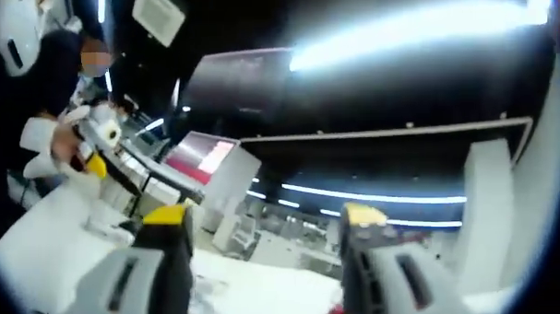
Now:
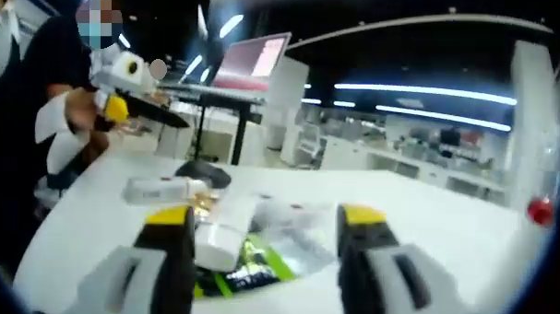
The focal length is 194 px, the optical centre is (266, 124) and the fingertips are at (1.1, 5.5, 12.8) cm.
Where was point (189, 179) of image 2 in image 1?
[128, 233]
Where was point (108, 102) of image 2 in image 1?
[91, 157]
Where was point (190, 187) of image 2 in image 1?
[128, 239]
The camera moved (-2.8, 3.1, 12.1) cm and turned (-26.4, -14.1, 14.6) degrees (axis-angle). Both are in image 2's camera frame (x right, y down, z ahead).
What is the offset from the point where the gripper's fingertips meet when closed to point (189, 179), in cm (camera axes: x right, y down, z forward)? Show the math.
In image 1: (128, 233)
Lens distortion: too large to triangulate
Depth ≈ 25.3 cm
Right of the camera ≈ -11.0 cm
Down from the camera ≈ 7.8 cm
From the fingertips = (right, down, depth) − fingertips = (-11.0, 7.8, 25.3) − (1.1, 5.5, 12.8) = (-12.1, 2.3, 12.5) cm
Between the fingers? no
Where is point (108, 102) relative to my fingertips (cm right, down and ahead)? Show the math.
In image 1: (91, 157)
Lens distortion: too large to triangulate
Depth ≈ 18.9 cm
Right of the camera ≈ -20.6 cm
Down from the camera ≈ -2.8 cm
From the fingertips = (right, down, depth) − fingertips = (-20.6, -2.8, 18.9) − (1.1, 5.5, 12.8) = (-21.7, -8.3, 6.1) cm
Between the fingers? no
